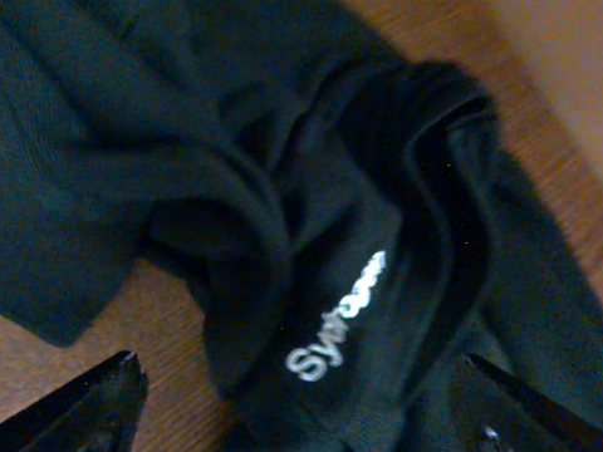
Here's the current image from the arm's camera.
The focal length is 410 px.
- Could you estimate how far the surface at column 244, row 206 is from the camera? I need it in inches. Leave out the unit.
= 5
- If you stretched a string from the surface at column 231, row 171 straight to the surface at column 421, row 323, how long would it be? I need it in inches. Leave out the unit.
= 3
- Give the depth of the surface at column 560, row 160 relative to the camera. I need it in inches. Leave out the unit.
= 9
- how far away is the surface at column 38, row 212 from the surface at column 472, row 139
I need it in inches. Leave out the unit.
= 6
